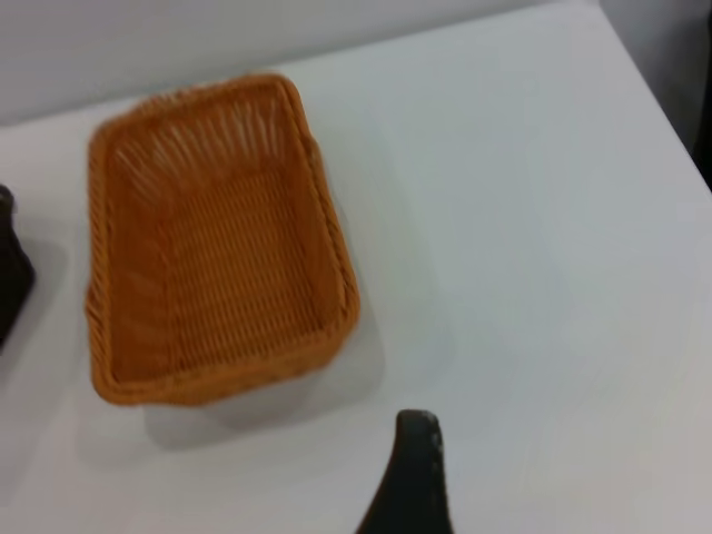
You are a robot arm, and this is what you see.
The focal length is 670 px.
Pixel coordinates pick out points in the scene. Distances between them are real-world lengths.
The vector from the spot at pixel x=161, y=283 to the spot at pixel x=616, y=467 has a length of 0.392 m.
For the spot at pixel x=288, y=497 versus the spot at pixel x=70, y=371, the deeper object is the spot at pixel x=70, y=371.
Depth comparison of the spot at pixel x=277, y=457 and the spot at pixel x=161, y=283: the farther is the spot at pixel x=161, y=283.
The image puts the spot at pixel x=616, y=467 at a depth of 0.465 m.
Out of the spot at pixel x=414, y=408 and the spot at pixel x=158, y=170, closest to the camera is the spot at pixel x=414, y=408.
From the spot at pixel x=288, y=497 to the spot at pixel x=414, y=408 it is 0.112 m.
The distance separating the spot at pixel x=70, y=371 and the spot at pixel x=277, y=457 is roughly 0.204 m.
